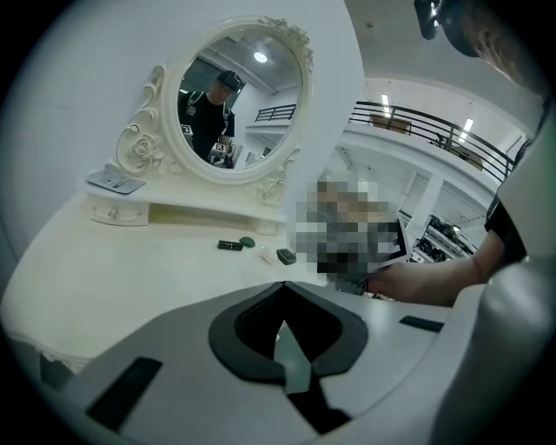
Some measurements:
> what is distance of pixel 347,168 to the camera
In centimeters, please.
Approx. 361 centimeters.
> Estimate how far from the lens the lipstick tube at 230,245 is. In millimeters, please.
Approx. 372 millimeters.
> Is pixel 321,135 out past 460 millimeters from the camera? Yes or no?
Yes.
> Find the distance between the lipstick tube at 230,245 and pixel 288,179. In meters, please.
Approx. 0.44 meters.
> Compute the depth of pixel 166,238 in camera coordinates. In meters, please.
Approx. 0.28 meters.
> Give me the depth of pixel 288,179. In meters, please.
Approx. 0.65 meters.
